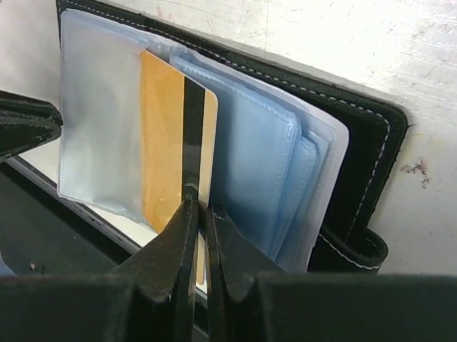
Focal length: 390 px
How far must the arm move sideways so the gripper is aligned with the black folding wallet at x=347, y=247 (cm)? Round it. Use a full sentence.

Seen from the wrist camera, the black folding wallet at x=347, y=247 is offset from the fingertips by 4cm to the right.

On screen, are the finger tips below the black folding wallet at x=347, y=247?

No.

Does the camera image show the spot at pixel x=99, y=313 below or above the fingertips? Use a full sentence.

In the camera image, the spot at pixel x=99, y=313 is below the fingertips.

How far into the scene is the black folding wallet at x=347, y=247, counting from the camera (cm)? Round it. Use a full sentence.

Along the camera's viewing axis, the black folding wallet at x=347, y=247 is 12cm out.

